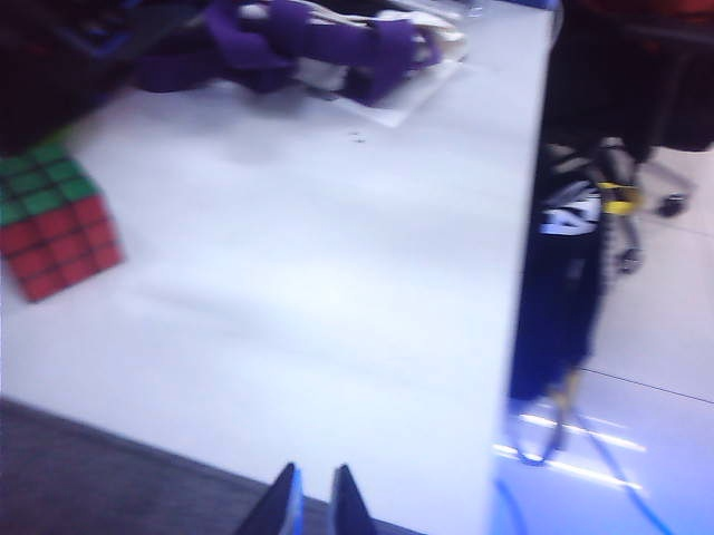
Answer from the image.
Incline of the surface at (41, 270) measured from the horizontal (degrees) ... 85
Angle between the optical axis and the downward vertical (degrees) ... 41
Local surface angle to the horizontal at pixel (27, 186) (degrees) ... 3
